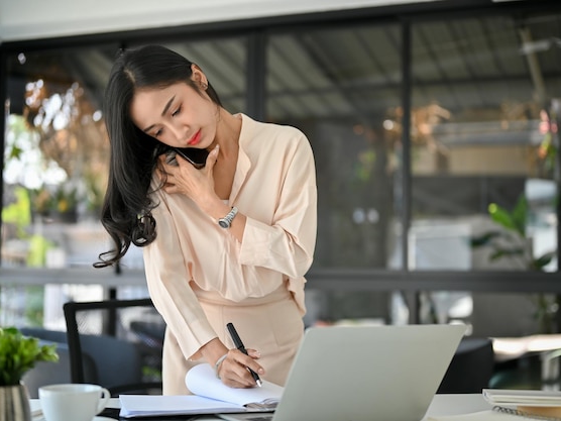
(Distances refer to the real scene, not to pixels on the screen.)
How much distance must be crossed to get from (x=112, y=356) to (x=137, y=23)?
1780 mm

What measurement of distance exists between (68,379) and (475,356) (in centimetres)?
176

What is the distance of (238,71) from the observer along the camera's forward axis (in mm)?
5016

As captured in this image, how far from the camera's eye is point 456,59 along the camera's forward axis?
6.84 meters

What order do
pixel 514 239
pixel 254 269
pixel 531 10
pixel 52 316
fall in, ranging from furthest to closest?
pixel 514 239
pixel 52 316
pixel 531 10
pixel 254 269

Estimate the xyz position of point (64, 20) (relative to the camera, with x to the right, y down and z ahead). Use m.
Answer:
(-1.19, -1.04, 4.53)

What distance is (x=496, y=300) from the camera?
5998mm

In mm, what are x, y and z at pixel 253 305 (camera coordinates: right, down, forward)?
(-67, 238, 2065)

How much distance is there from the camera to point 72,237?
18.3ft

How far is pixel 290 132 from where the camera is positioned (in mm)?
2055

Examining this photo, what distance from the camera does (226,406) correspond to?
1.50 m

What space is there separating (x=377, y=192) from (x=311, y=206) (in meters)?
5.72

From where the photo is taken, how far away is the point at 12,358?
3.80ft

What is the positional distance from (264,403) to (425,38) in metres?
5.24

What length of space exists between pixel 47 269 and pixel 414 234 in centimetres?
373

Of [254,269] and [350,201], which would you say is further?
[350,201]

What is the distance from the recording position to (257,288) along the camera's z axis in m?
2.00

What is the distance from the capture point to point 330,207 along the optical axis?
25.0ft

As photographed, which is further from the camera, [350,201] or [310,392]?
[350,201]

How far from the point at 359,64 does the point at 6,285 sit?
3769 millimetres

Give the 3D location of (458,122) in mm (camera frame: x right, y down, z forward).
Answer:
(1642, -809, 7596)

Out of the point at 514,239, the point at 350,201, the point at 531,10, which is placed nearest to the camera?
the point at 531,10
